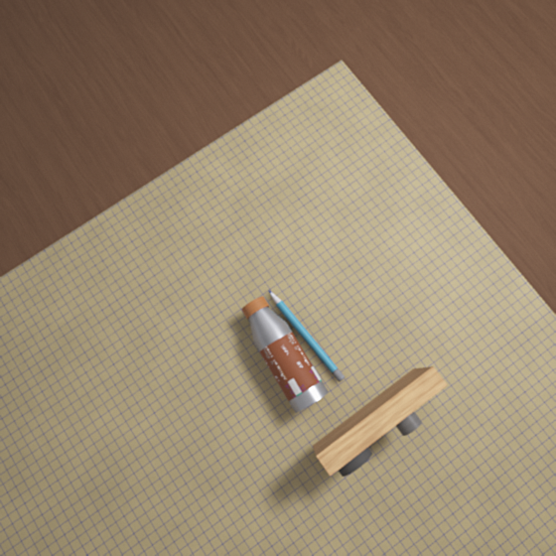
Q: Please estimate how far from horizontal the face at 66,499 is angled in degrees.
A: 0
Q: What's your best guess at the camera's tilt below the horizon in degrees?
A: 77
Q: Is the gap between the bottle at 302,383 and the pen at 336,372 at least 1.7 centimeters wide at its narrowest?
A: No
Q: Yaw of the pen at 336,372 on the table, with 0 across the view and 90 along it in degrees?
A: 51
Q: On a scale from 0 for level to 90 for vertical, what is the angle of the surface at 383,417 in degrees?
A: 0
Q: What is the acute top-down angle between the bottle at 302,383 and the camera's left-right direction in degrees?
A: 59
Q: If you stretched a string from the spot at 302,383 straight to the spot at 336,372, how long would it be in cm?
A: 5.4
